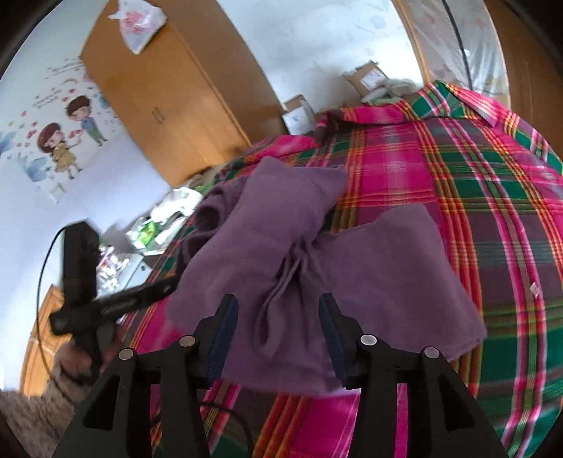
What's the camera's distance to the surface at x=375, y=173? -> Roughly 277 mm.
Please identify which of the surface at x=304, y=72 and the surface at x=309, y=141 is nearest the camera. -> The surface at x=309, y=141.
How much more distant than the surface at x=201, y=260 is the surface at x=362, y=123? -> Roughly 202 mm.
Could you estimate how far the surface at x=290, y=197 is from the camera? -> Roughly 202 mm.
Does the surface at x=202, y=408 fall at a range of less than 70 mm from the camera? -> No.
